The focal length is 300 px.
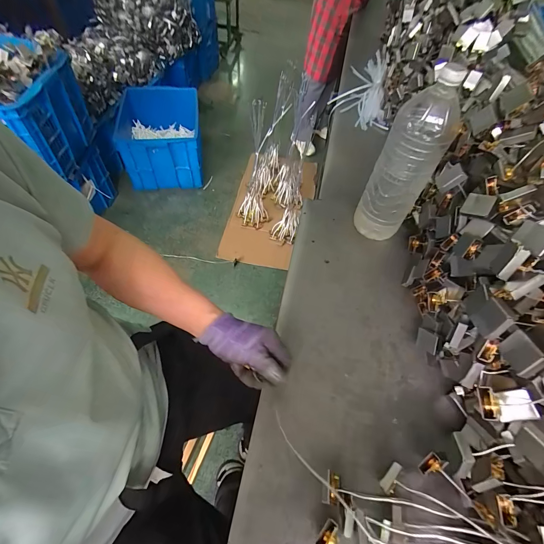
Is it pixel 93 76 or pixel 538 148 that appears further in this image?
pixel 93 76

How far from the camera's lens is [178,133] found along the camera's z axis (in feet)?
6.189

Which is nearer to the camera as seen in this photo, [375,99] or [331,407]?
[331,407]

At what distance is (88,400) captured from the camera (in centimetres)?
26.5

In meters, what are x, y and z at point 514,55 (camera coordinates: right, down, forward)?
(0.615, -0.549, 0.759)

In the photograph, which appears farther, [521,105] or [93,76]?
[93,76]

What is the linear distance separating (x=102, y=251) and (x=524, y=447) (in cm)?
50.8

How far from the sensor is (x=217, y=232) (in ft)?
5.239

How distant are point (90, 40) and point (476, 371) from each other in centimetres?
231.0

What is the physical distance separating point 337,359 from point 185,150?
1.439 meters

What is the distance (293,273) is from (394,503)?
1.253 feet

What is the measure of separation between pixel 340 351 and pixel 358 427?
11.5cm

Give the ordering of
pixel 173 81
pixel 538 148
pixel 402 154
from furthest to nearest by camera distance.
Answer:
pixel 173 81, pixel 402 154, pixel 538 148

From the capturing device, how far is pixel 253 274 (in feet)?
4.778

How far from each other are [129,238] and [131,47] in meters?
1.897

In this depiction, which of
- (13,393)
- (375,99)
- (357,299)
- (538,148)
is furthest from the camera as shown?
(375,99)

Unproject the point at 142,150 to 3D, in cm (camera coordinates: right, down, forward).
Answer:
(-67.1, -63.0, 154.6)

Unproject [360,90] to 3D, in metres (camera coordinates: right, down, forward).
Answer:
(0.289, -0.590, 0.972)

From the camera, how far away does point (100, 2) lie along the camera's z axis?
1786 mm

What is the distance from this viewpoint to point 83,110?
50.74 inches

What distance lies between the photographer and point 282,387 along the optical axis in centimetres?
47.0

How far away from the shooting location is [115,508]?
1.049 ft

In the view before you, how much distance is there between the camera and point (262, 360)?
0.381 metres
